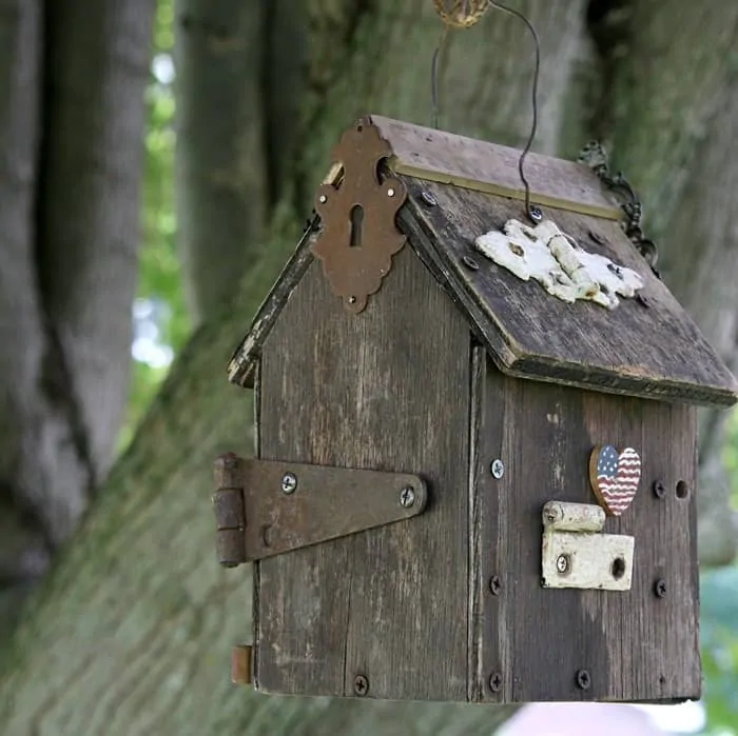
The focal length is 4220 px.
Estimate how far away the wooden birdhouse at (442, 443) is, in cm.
164.8
